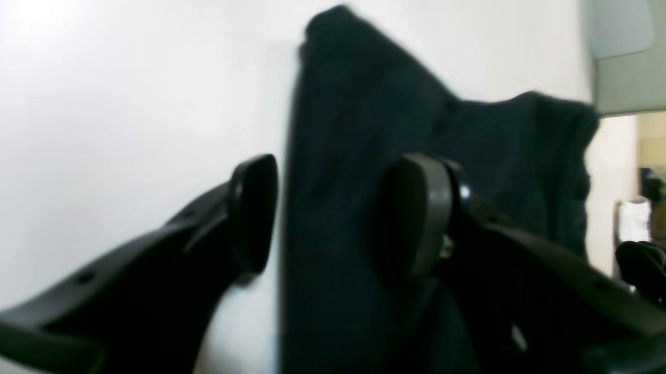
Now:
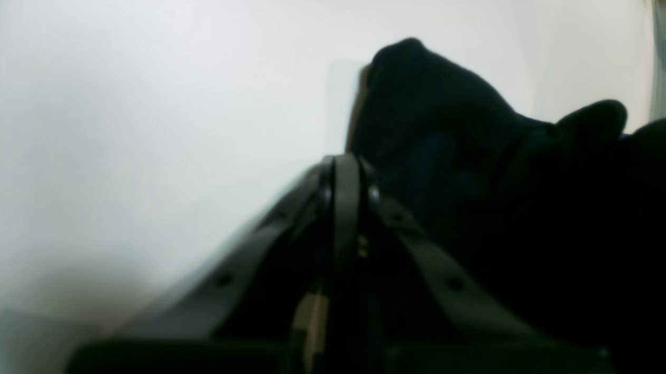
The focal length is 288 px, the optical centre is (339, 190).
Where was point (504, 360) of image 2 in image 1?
on the gripper
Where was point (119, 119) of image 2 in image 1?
out of view
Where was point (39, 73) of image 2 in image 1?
out of view
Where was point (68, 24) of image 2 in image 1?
out of view
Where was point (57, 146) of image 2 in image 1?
out of view
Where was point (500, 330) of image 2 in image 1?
on the gripper
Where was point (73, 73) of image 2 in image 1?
out of view
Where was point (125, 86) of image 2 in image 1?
out of view
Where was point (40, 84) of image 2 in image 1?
out of view
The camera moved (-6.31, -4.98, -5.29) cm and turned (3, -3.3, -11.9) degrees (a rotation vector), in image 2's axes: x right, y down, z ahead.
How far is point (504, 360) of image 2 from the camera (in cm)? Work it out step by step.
In image 1: it moves with the camera, so can't triangulate
Depth ≈ 4.0 cm
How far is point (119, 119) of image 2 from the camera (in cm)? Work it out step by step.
In image 1: out of view, so can't triangulate
Depth ≈ 7.4 cm
